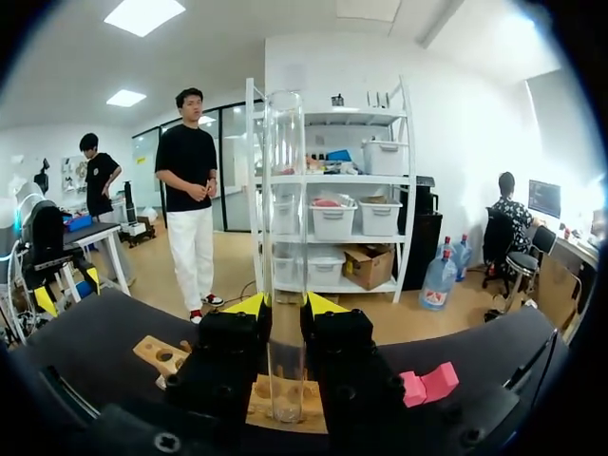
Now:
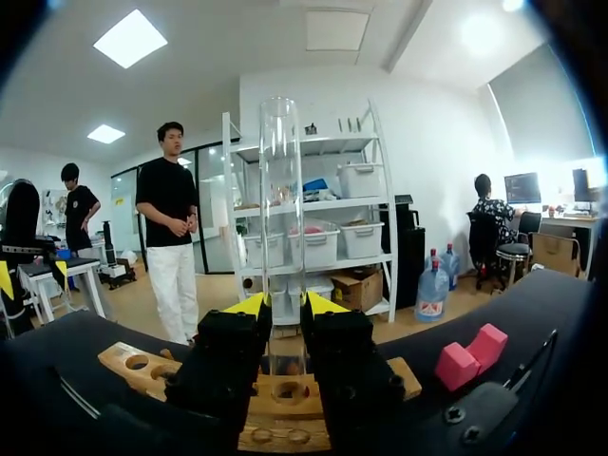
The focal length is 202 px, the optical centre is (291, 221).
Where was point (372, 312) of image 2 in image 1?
[379, 289]
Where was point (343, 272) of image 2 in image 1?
[356, 246]
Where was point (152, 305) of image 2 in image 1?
[170, 264]
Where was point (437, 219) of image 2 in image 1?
[456, 208]
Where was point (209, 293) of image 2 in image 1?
[227, 251]
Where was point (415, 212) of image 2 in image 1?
[435, 196]
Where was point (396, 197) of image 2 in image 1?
[418, 178]
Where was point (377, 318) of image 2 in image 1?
[383, 297]
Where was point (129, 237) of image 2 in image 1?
[150, 195]
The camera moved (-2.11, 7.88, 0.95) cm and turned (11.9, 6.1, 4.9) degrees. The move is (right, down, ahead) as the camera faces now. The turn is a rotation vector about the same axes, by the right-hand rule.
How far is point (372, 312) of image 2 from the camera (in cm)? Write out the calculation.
In image 1: (379, 289)
Lens distortion: too large to triangulate
Depth ≈ 132.8 cm
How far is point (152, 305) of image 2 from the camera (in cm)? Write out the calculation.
In image 1: (170, 264)
Lens distortion: too large to triangulate
Depth ≈ 189.1 cm
